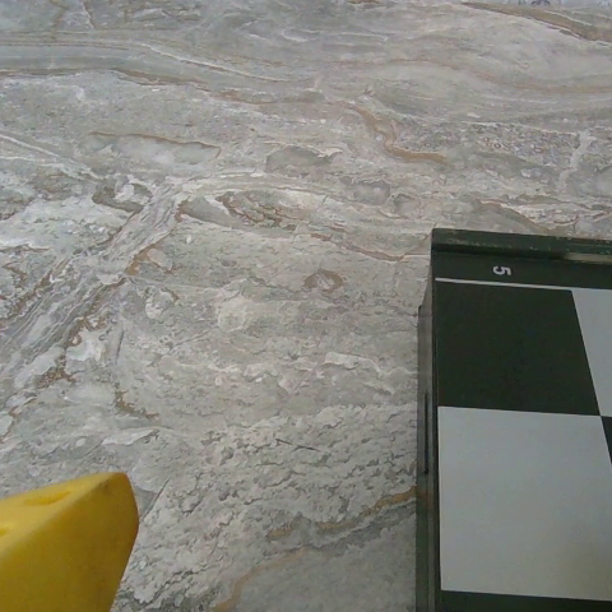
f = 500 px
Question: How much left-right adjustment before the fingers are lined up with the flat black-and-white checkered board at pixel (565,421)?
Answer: 4.5 cm right.

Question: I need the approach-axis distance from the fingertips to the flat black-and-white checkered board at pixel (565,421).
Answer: 2.7 cm.

